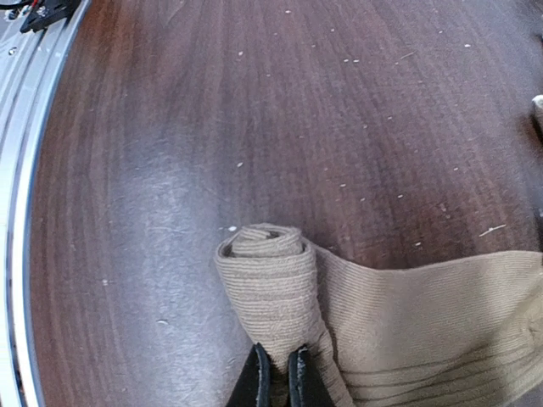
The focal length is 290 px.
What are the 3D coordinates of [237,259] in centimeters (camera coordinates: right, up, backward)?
(-1.2, -1.7, -8.6)

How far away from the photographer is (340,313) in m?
0.103

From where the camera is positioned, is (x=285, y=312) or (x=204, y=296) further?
(x=204, y=296)

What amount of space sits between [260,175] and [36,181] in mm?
134

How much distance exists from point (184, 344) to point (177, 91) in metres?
0.123

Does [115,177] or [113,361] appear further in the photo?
[115,177]

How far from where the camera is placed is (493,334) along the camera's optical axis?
9.5cm

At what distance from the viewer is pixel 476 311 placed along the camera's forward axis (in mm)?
97

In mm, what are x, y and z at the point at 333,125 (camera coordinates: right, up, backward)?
(27, 36, -130)

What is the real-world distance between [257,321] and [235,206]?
5.2 cm

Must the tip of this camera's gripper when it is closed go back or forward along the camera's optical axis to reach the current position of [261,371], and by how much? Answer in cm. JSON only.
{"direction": "back", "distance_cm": 1.9}

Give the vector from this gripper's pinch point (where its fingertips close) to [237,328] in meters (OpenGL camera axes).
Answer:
(-0.017, 0.004, -0.014)

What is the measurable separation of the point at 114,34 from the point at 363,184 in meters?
0.196

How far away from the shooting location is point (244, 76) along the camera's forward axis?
0.141 metres

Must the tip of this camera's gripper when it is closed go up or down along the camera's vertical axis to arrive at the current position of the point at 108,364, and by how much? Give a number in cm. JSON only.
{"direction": "down", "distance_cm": 1.9}

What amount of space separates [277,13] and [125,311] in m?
0.187

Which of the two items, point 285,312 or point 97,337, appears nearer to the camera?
point 285,312

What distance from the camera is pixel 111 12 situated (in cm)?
17.1

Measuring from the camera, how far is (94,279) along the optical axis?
112 mm

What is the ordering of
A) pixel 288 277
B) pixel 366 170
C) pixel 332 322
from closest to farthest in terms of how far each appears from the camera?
pixel 288 277 → pixel 332 322 → pixel 366 170

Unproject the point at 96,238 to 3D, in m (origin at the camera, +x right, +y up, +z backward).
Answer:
(-0.085, -0.018, -0.118)

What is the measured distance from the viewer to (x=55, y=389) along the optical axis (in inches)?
3.74

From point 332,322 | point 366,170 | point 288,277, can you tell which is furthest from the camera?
point 366,170

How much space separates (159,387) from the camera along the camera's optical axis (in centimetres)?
9.8

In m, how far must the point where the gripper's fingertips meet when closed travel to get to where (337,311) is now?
0.028

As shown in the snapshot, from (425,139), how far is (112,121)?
0.540ft

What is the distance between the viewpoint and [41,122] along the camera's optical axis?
5.56 inches
